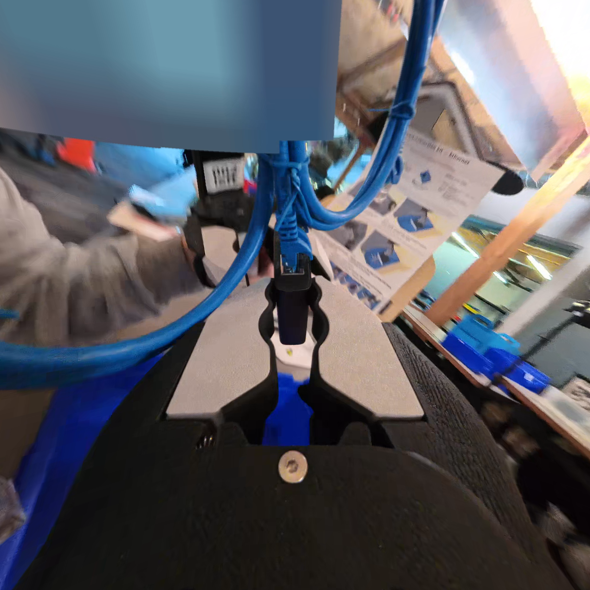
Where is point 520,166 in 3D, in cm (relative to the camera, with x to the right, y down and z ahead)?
(257.6, -146.4, 282.6)

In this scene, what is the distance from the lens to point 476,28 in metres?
1.771

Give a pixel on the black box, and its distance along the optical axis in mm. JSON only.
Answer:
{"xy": [291, 312], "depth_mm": 125}

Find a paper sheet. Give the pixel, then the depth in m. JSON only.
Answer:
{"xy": [415, 230], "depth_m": 0.582}

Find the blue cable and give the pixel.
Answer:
(290,236)

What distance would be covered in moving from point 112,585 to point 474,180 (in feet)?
2.304

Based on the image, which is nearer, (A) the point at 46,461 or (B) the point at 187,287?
(A) the point at 46,461

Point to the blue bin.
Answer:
(64, 447)

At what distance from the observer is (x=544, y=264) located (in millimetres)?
3637

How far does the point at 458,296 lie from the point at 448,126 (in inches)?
100.09

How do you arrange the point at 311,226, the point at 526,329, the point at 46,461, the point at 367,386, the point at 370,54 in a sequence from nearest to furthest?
the point at 367,386, the point at 311,226, the point at 46,461, the point at 526,329, the point at 370,54

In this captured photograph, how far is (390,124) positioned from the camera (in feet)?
0.367

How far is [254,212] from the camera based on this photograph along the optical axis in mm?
104

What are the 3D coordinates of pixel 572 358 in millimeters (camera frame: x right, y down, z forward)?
(3069, 697, 2733)

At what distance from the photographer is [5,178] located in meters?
0.227

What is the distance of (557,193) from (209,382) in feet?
11.143

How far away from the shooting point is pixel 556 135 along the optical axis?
233.3 cm

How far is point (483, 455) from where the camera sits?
0.181ft

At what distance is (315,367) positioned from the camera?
76 millimetres

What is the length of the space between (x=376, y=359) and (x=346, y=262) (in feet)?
1.811
